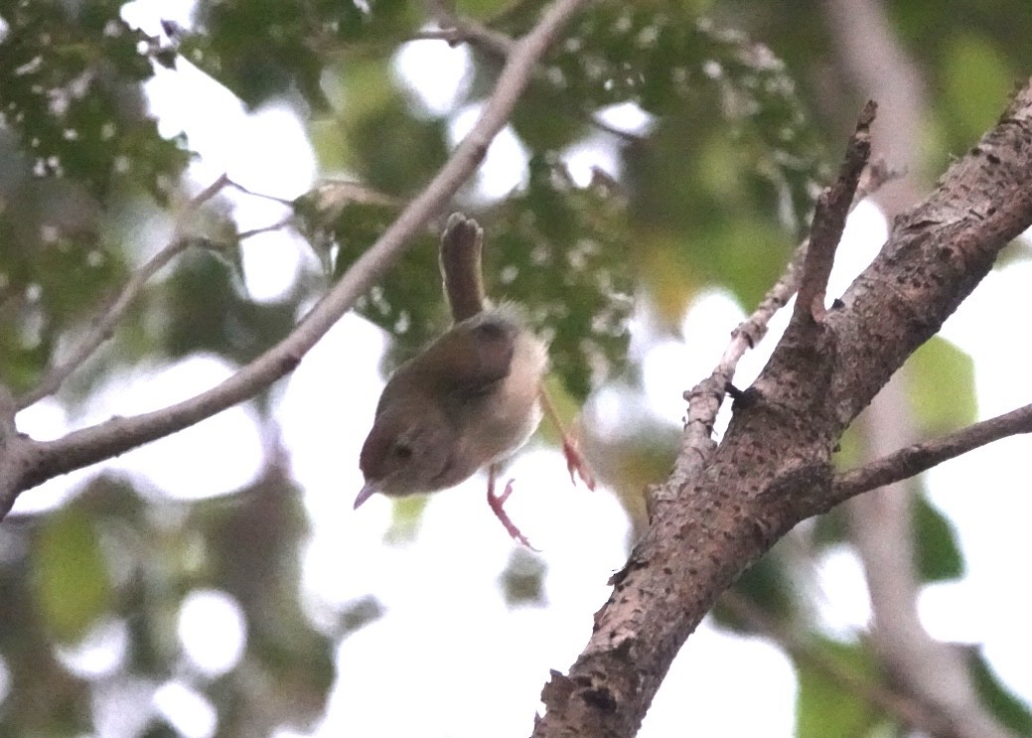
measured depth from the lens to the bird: 61.2 cm
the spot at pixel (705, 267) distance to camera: 55.8 cm
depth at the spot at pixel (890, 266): 34.5 cm
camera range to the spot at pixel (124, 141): 43.8 cm
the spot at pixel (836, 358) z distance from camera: 33.6 cm
